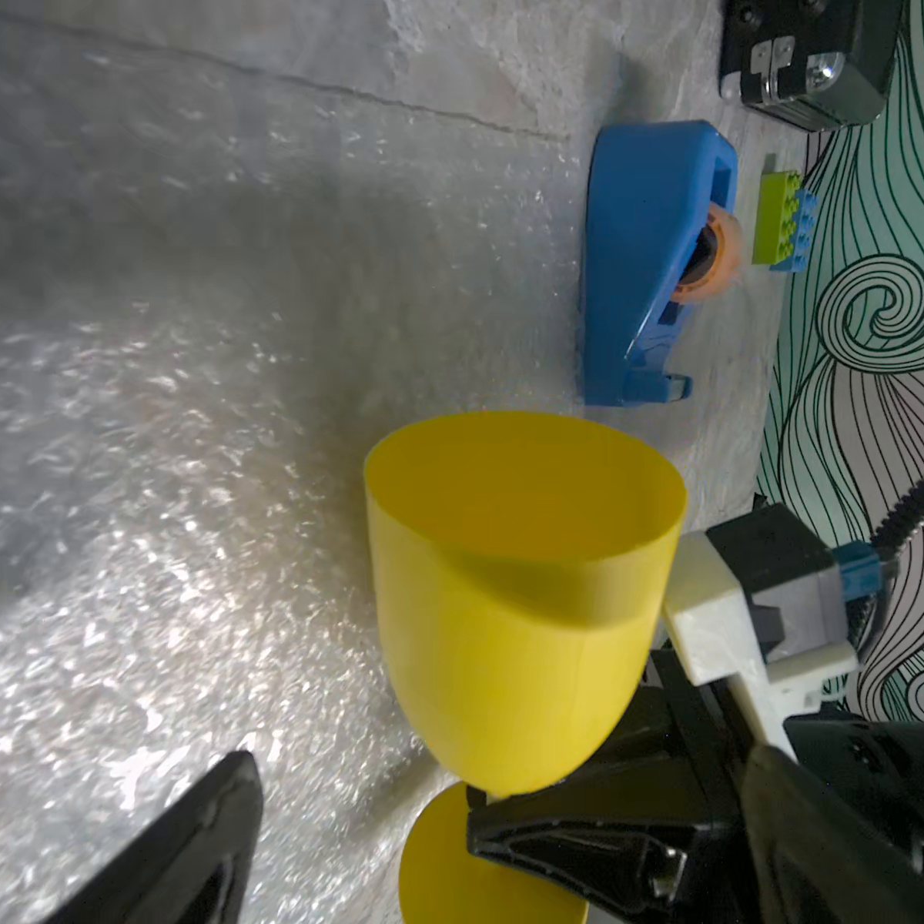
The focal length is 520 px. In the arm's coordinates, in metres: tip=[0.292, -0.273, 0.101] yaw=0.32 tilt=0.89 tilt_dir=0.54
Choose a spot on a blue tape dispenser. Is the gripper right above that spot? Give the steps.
Blue tape dispenser: pixel (654, 256)
Spot straight below the gripper: (260, 592)
Error right in the image ≈ 0.161 m
Error up in the image ≈ 0.092 m
Image right, in the arm's axes = (cos(yaw), sin(yaw)) = (cos(0.32), sin(0.32)) = (0.949, 0.315)
Image up, in the arm's axes = (-sin(yaw), cos(yaw)) = (-0.315, 0.949)
Move = error right * image right + error up * image up = 0.161 * (0.949, 0.315) + 0.092 * (-0.315, 0.949) = (0.124, 0.138) m
New position = tip + move = (0.292, -0.273) + (0.124, 0.138) = (0.416, -0.135) m
Distance to move = sqrt(0.124^2 + 0.138^2) = 0.186 m
Lined up (within 0.02 m)? 0.186 >= 0.02, so no
